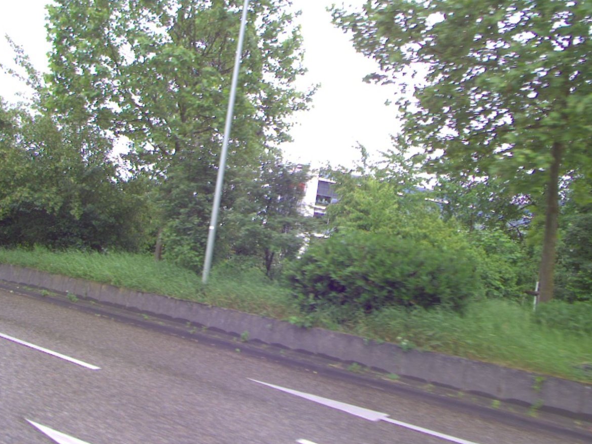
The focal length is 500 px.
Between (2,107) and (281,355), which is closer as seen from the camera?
(281,355)

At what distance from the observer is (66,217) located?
14858 mm

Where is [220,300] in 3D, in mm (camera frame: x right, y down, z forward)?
(-1583, 1576, 10247)

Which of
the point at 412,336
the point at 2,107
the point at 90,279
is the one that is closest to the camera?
the point at 412,336

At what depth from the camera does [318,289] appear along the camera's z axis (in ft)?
30.8

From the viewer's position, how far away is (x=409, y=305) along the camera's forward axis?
29.1 feet

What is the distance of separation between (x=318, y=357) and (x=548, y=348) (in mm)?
3599

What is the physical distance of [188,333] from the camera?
9.80 metres

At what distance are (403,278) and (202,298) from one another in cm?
434

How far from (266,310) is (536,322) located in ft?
15.7

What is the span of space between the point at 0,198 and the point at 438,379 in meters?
13.2

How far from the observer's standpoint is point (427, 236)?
1889 cm

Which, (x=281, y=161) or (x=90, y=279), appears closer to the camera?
(x=281, y=161)

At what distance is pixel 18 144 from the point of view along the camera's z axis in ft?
48.7

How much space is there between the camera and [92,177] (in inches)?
558

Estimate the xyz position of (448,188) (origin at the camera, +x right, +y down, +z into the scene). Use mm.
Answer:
(8481, -1752, 28962)

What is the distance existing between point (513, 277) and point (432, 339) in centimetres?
1413

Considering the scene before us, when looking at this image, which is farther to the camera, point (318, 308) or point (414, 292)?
point (318, 308)

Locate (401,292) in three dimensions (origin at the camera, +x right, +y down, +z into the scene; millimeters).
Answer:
(1765, 1155, 8522)

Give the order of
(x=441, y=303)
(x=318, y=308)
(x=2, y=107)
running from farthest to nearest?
(x=2, y=107)
(x=318, y=308)
(x=441, y=303)

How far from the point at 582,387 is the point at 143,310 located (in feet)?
27.9

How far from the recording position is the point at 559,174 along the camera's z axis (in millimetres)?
9726

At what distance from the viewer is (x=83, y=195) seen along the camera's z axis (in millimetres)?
14240
